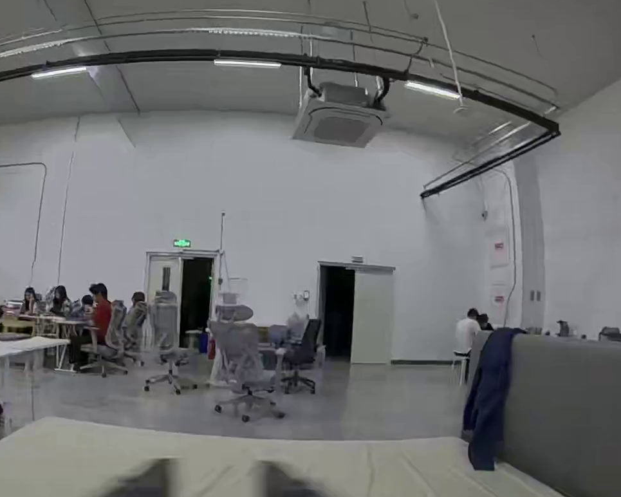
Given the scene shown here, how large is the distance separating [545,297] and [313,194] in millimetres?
5605

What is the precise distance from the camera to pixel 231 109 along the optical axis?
7.780m

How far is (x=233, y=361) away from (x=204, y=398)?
0.969 metres

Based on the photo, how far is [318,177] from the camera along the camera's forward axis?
799.4 centimetres

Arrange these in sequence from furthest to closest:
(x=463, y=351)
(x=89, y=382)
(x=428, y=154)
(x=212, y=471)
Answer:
(x=428, y=154) > (x=463, y=351) > (x=89, y=382) > (x=212, y=471)

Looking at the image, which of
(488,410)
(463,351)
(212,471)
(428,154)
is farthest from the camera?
(428,154)

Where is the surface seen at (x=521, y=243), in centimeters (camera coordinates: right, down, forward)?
(462.0, -24.6, 732.6)

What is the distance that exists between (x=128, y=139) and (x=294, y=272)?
14.934 feet

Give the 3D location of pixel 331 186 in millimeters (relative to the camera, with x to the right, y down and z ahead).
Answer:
(487, -1350, 8016)

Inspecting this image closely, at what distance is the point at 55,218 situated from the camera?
21.694ft

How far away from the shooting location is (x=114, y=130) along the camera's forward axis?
7251mm

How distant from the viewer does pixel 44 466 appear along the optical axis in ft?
2.580

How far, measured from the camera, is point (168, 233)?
7114 mm

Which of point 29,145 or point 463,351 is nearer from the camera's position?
point 463,351

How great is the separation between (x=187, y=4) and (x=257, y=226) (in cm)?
445.3

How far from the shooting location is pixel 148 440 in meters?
1.205

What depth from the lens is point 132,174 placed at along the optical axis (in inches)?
282.25

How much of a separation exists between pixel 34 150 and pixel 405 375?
30.832ft

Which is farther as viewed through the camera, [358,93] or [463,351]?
[463,351]

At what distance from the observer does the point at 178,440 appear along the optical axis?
126.2 cm

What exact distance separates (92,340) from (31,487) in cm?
410.4

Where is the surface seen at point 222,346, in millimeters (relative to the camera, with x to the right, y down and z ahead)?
(-774, 881, 3142)
